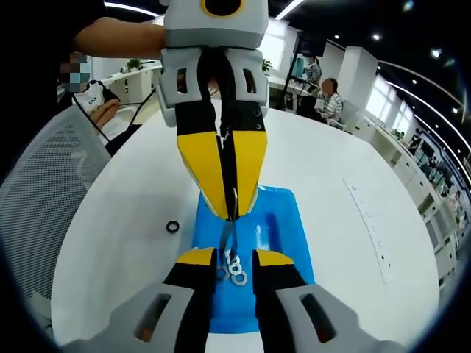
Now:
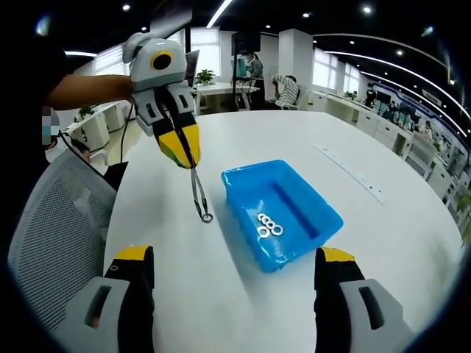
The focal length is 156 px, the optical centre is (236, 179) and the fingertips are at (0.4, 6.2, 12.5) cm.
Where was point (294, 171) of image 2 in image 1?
[298, 212]
